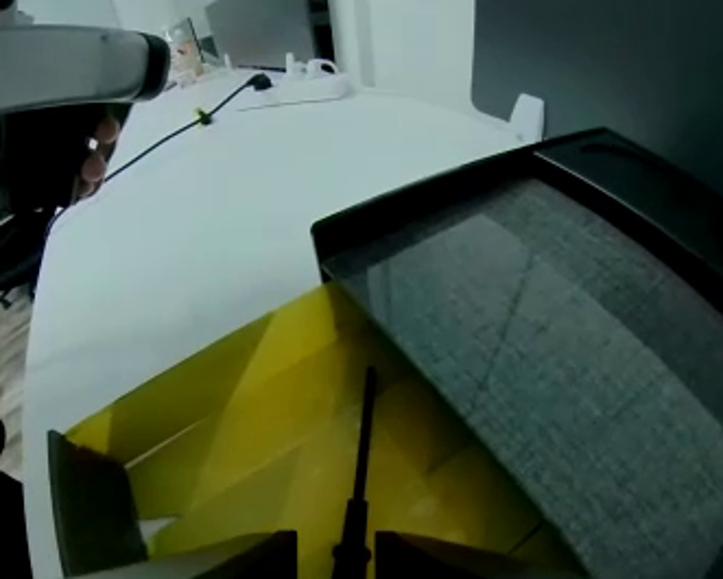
[request] Does the spot at <420, 110> lie farther from the camera than the yellow drawer at <204, 409>? Answer in JSON.
[reply] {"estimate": true}
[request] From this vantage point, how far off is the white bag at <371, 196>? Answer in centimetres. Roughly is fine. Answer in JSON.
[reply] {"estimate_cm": null}
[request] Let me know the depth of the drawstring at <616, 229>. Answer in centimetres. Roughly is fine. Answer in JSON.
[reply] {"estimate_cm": null}
[request] Which one is closer up, the spot at <243, 108> or the spot at <302, 160>? Answer in JSON.
[reply] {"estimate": "spot at <302, 160>"}
[request] Is the spot at <204, 136> more remote from the camera than the spot at <573, 446>? Answer in JSON.
[reply] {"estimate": true}
